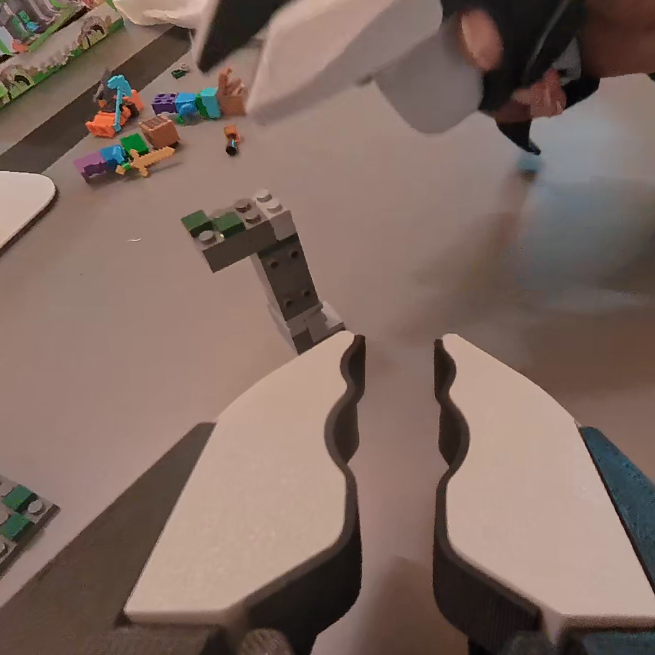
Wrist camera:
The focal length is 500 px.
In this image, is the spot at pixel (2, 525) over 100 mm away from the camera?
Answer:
yes
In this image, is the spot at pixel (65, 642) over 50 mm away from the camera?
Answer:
yes
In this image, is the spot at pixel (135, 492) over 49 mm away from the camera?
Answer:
yes
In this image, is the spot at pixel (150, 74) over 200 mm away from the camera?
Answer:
yes
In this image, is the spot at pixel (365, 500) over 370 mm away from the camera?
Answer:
no
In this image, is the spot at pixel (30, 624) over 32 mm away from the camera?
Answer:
yes
